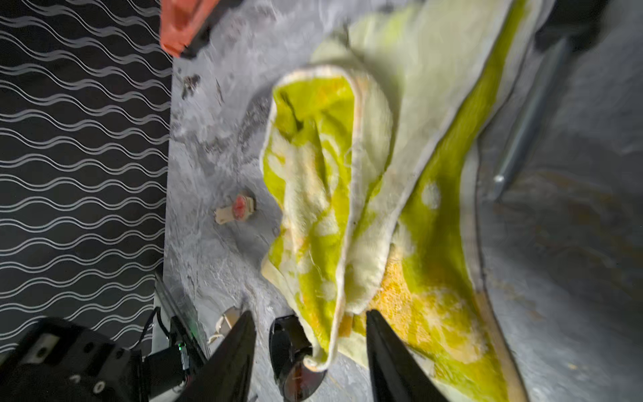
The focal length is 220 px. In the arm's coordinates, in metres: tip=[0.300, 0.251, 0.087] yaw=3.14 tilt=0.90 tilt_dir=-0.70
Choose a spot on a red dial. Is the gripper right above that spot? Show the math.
Red dial: at (239, 207)
Where the gripper would land: (396, 283)
Offset right in the image ≈ -0.191 m
Offset up in the image ≈ 0.051 m
Image right, in the arm's axes = (cos(yaw), sin(yaw)) = (cos(3.14), sin(3.14)) = (-1.000, 0.002)
Image up, in the arm's axes = (-sin(yaw), cos(yaw)) = (-0.002, -1.000)
Move = offset right × image right + offset up × image up = -0.191 × (-1.000, 0.002) + 0.051 × (-0.002, -1.000) = (0.191, -0.051) m
New position = tip + move = (0.300, 0.251) + (0.191, -0.051) = (0.491, 0.200) m
Distance to move = √(0.191² + (-0.051)²) = 0.198 m
Lined up (within 0.02 m)? 0.198 ≥ 0.02, so no
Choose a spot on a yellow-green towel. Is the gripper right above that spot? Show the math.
Yellow-green towel: at (347, 181)
Where the gripper would land: (396, 283)
Offset right in the image ≈ -0.021 m
Offset up in the image ≈ 0.065 m
Image right, in the arm's axes = (cos(yaw), sin(yaw)) = (cos(3.14), sin(3.14)) = (-1.000, 0.002)
Image up, in the arm's axes = (-sin(yaw), cos(yaw)) = (-0.002, -1.000)
Move = offset right × image right + offset up × image up = -0.021 × (-1.000, 0.002) + 0.065 × (-0.002, -1.000) = (0.021, -0.065) m
New position = tip + move = (0.300, 0.251) + (0.021, -0.065) = (0.321, 0.186) m
Distance to move = √(0.021² + (-0.065)²) = 0.068 m
Lined up (within 0.02 m)? 0.068 ≥ 0.02, so no
